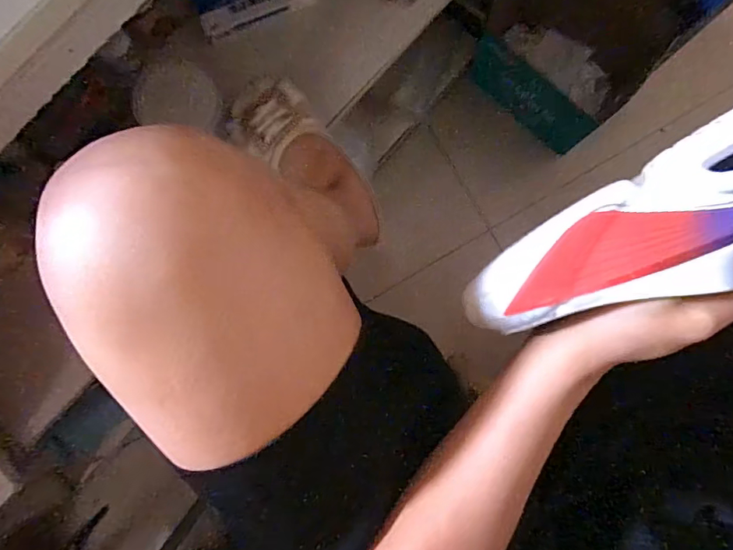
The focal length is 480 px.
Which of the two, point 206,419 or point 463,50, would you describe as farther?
point 463,50

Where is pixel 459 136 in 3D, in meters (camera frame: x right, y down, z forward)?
(0.205, -0.301, 1.027)

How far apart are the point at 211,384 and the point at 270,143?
0.422m

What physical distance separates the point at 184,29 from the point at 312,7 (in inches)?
6.66

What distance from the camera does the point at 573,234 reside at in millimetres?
247

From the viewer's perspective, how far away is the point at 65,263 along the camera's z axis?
197 millimetres

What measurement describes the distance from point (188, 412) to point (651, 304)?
242mm

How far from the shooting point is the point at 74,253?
0.194 m

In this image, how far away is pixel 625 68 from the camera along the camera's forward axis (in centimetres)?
92.2

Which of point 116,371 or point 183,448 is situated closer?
point 116,371

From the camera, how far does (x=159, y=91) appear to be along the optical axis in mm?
591

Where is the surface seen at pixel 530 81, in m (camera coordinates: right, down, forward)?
(0.349, -0.410, 0.985)

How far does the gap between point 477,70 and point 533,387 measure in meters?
0.861

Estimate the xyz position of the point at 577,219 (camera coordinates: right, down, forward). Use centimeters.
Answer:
(11.2, -2.9, 24.7)

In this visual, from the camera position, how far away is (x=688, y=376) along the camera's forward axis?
446mm

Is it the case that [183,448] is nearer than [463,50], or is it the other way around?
[183,448]

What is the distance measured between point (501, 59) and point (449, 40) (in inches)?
4.65

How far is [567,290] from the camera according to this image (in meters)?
0.252

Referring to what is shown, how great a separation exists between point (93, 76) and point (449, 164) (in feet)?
2.289

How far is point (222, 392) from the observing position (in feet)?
0.720

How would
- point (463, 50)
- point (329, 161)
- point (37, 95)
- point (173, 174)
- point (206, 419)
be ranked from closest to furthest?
point (173, 174) → point (206, 419) → point (37, 95) → point (329, 161) → point (463, 50)

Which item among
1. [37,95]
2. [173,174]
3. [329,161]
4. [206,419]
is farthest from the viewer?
[329,161]

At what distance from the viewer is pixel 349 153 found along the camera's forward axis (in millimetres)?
934
